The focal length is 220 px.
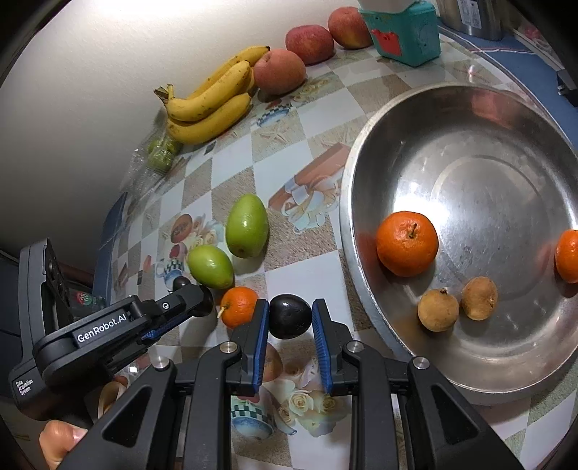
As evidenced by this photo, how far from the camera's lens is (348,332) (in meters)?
0.092

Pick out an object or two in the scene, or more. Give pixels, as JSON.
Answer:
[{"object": "bowl", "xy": [469, 376]}]

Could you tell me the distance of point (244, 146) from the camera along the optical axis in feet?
0.826

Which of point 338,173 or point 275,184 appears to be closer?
point 338,173

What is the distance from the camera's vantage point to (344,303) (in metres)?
0.149

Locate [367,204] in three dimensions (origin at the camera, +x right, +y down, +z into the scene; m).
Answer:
(0.053, -0.029, 0.139)

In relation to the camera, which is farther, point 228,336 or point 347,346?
point 228,336

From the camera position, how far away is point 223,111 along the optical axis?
0.876 feet

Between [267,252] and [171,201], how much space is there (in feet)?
0.725

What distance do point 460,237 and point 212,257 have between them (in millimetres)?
197

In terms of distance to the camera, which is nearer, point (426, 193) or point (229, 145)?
point (426, 193)

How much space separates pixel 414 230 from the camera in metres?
0.107

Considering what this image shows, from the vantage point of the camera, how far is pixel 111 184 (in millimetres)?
504

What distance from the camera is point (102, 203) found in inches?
21.91

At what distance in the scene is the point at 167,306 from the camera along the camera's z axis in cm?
13.7

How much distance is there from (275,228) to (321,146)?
9.1 centimetres

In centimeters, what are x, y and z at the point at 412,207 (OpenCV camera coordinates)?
(9.0, -3.0, 14.0)

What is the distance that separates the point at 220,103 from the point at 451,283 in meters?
0.344
